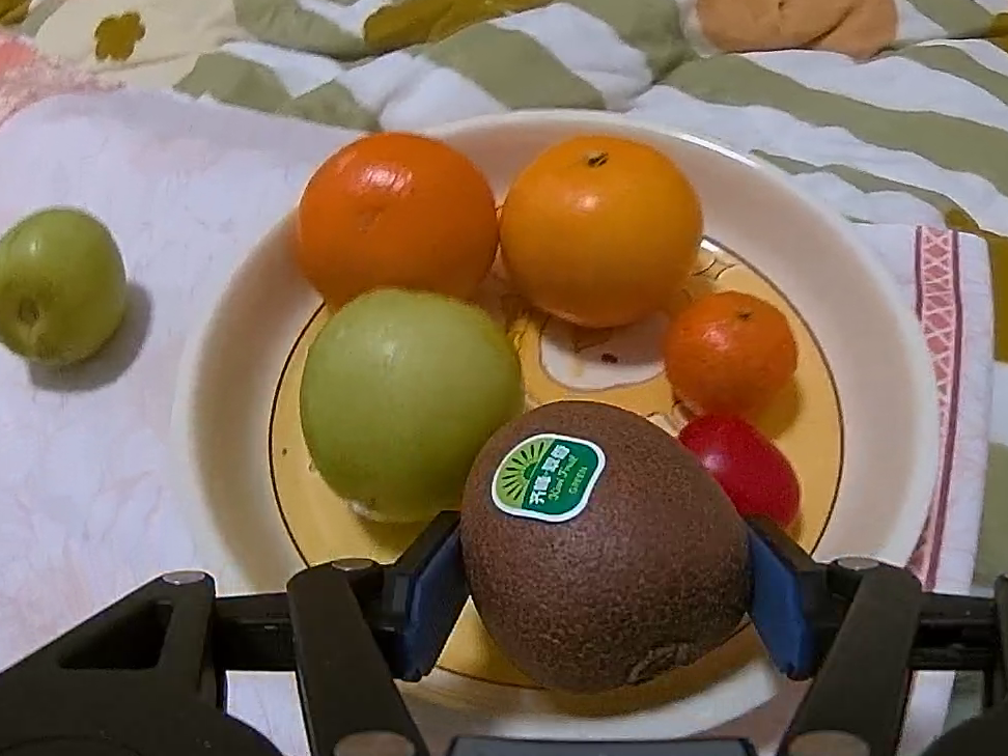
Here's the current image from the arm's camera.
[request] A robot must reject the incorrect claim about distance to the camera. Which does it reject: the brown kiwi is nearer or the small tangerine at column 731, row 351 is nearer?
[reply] the small tangerine is nearer
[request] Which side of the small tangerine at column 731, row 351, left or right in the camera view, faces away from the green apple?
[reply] right
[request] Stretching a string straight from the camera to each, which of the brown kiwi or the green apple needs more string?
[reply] the green apple
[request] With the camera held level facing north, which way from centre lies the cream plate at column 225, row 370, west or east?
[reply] west
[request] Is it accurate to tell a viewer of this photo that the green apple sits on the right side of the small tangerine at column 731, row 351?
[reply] no
